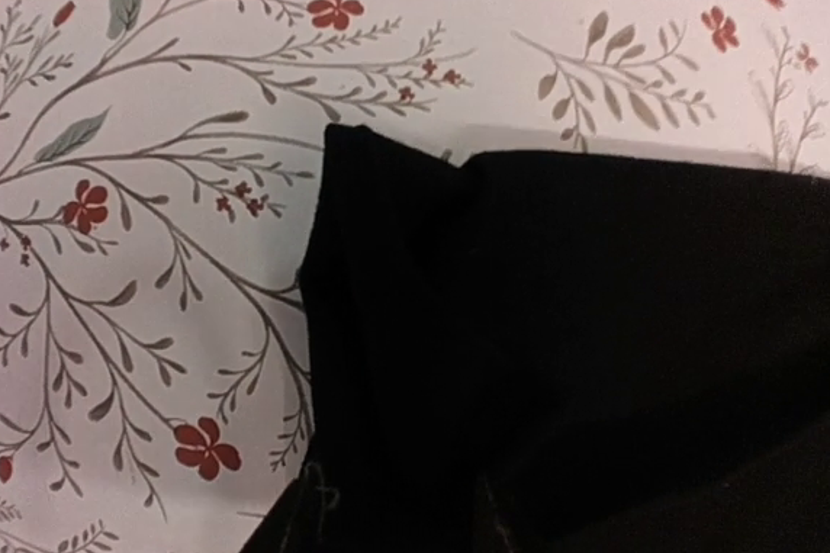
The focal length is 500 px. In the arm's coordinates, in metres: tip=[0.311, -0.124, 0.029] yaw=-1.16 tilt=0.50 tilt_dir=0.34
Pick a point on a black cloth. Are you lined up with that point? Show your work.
Black cloth: pixel (588, 362)
Going straight down, the gripper lands at: (393, 470)
Offset right in the image ≈ 0.050 m
Offset up in the image ≈ 0.024 m
Image right, in the arm's axes = (cos(yaw), sin(yaw)) = (cos(-1.16), sin(-1.16)) = (0.399, -0.917)
Image up, in the arm's axes = (-sin(yaw), cos(yaw)) = (0.917, 0.399)
Move = offset right × image right + offset up × image up = 0.050 × (0.399, -0.917) + 0.024 × (0.917, 0.399) = (0.042, -0.036) m
New position = tip + move = (0.311, -0.124) + (0.042, -0.036) = (0.353, -0.160) m
Length of the move = √(0.042² + (-0.036)²) = 0.055 m
Lined up (within 0.02 m)? 0.055 ≥ 0.02, so no
